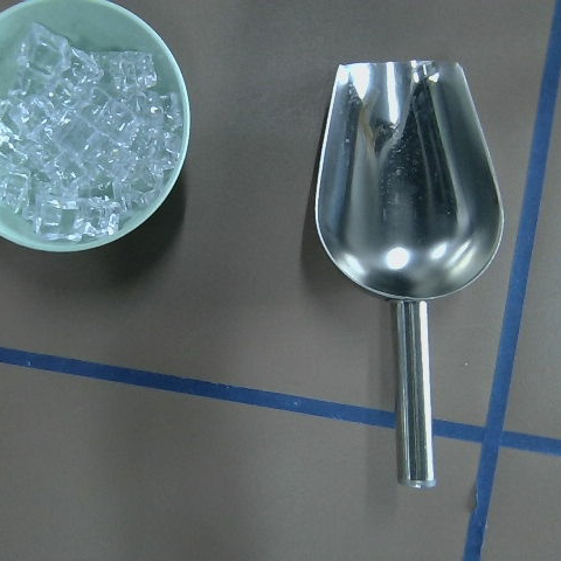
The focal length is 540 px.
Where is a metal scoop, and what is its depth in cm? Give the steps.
Location: (410, 210)
Endpoints: (409, 62), (409, 485)
Size in the image = 485 - 62 = 423 px
True size ≈ 23.9 cm
Distance = focal length * true size / size in the image = 540 * 23.9 / 423 = 30.5 cm
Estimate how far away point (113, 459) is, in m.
0.341
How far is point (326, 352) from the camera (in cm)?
33.3
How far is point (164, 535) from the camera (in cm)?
33.9
